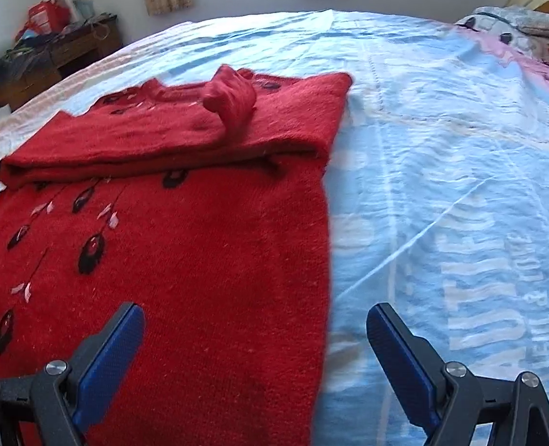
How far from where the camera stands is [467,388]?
0.058m

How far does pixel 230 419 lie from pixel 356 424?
49 mm

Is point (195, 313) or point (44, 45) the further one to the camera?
point (44, 45)

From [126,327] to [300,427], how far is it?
0.236 feet

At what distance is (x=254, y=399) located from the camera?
0.101 m

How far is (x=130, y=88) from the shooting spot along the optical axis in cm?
37.3

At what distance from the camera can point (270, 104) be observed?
24.1 cm

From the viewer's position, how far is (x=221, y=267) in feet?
0.472

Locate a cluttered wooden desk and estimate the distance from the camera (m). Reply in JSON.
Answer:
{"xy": [66, 53], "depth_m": 1.463}

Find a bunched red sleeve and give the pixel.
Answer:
(229, 95)

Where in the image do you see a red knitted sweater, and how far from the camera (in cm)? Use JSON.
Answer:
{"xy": [179, 251], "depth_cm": 15.4}

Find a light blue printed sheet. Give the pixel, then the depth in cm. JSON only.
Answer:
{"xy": [446, 179], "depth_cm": 18.3}

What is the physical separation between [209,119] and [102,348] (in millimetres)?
209

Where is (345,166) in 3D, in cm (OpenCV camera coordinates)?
(5.0, -3.9, 20.1)

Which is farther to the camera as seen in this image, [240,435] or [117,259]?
[117,259]

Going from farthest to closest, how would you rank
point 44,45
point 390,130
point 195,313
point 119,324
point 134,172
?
point 44,45
point 390,130
point 134,172
point 195,313
point 119,324

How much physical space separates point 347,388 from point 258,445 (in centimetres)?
4.2

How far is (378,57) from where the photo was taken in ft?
1.318

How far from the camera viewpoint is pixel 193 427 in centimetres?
9.5

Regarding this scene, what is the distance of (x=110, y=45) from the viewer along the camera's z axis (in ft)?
6.102

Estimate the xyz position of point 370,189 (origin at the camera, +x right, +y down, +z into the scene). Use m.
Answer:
(0.060, -0.020, 0.180)
